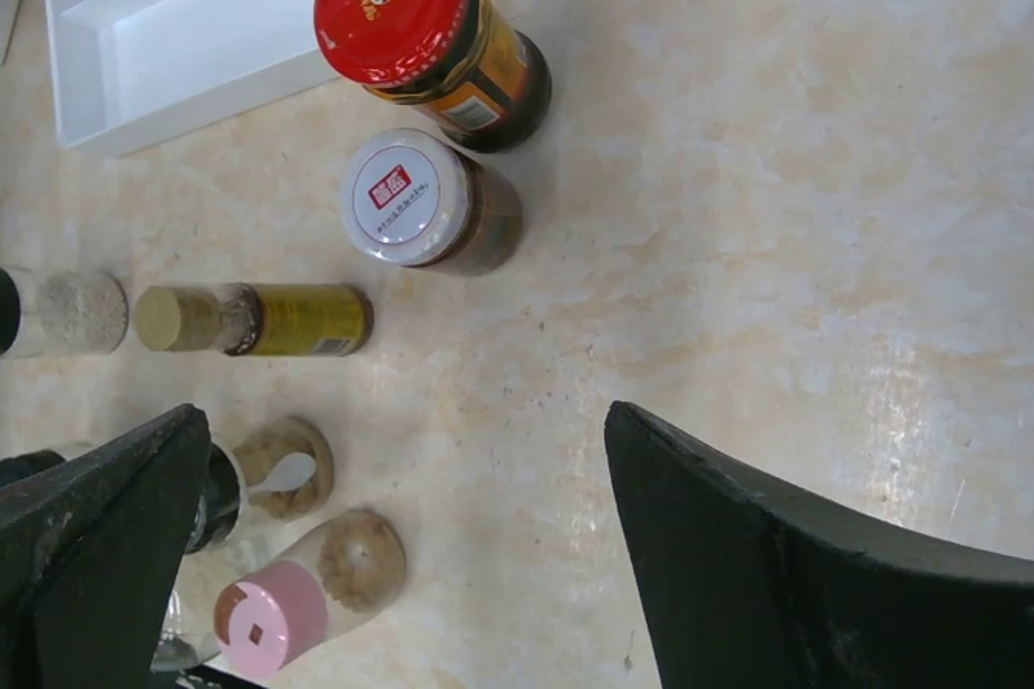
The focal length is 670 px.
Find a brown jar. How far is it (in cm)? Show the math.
Position in the image: (430, 209)
Opposite edges: (402, 266), (459, 153)
Span in pixels = √((459 - 402)² + (266 - 153)²) = 127 px
Real span ≈ 5.6 cm
Distance from the camera = focal length × real span / span in pixels = 670 × 5.6 / 127 = 29.5 cm
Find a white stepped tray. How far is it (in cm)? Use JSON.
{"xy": [180, 23], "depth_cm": 48.4}
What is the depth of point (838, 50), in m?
0.31
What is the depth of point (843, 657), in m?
0.07
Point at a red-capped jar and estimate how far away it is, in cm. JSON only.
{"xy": [421, 40], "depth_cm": 25.2}
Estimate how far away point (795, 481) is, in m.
0.32
